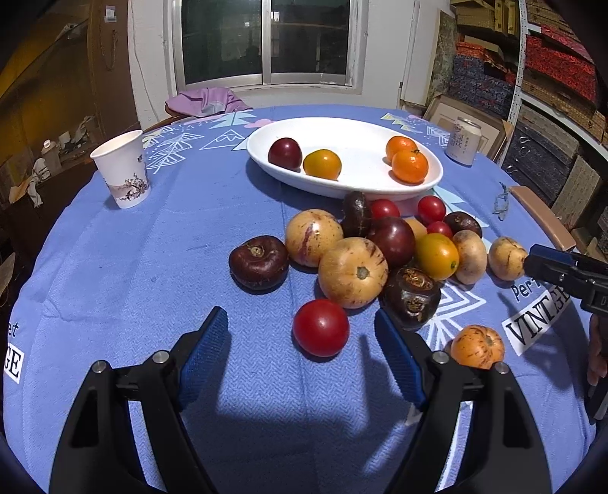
### Do you think point x=255, y=440 or point x=193, y=193 is closer to the camera? Tell me briefly.
Going with point x=255, y=440.

### Do you think point x=276, y=423 or point x=393, y=270 is closer to the camera? Tell me briefly.
Going with point x=276, y=423.

### Do you think point x=297, y=136 or point x=385, y=181 is closer to the camera? Tell me briefly.
Going with point x=385, y=181.

### How far is point x=193, y=193 to point x=393, y=270? Tell me briefly.
Somewhere around 22.5 centimetres.

### Estimate how far from the lens point x=399, y=146 is. Tell me briefly.
About 26.4 centimetres from the camera.

### Distance of point x=255, y=440 relative to point x=399, y=146? Answer in a sentence.
They're about 32.8 centimetres apart.

